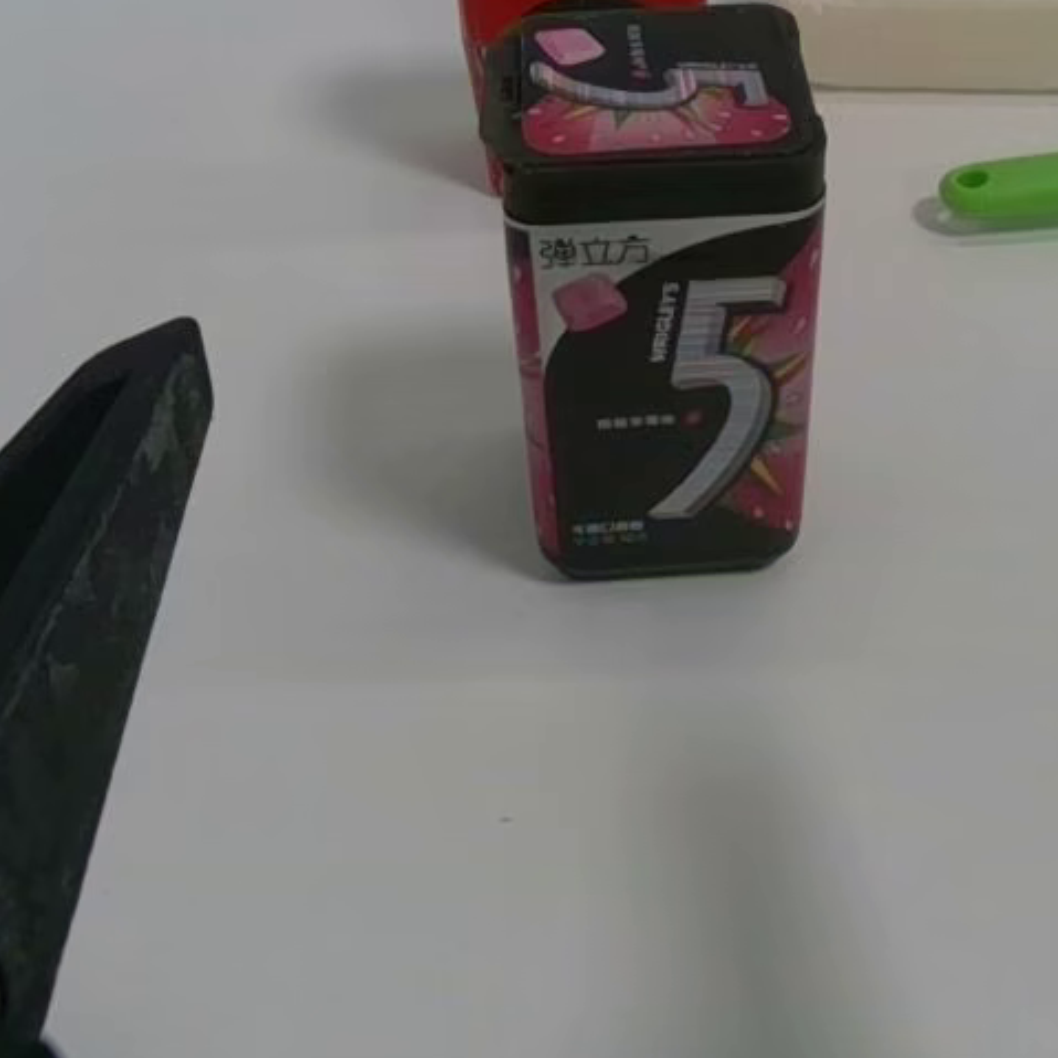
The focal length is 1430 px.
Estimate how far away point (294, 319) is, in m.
0.27
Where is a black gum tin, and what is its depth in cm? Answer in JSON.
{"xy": [659, 297], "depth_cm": 18.3}
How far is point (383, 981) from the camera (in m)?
0.17
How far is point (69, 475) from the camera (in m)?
0.10
